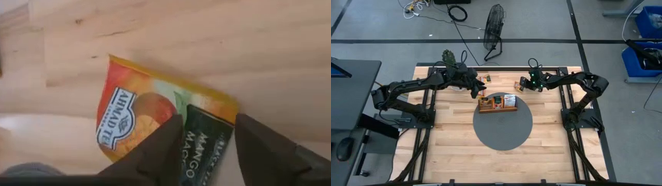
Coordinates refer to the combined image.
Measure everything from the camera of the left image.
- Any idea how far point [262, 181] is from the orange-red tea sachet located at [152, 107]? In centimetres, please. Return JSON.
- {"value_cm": 6.4}
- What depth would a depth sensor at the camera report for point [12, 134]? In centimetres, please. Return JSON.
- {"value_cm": 24.3}
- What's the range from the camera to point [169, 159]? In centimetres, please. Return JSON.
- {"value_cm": 7.0}
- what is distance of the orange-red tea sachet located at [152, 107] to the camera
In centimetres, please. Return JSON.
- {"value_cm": 12.6}
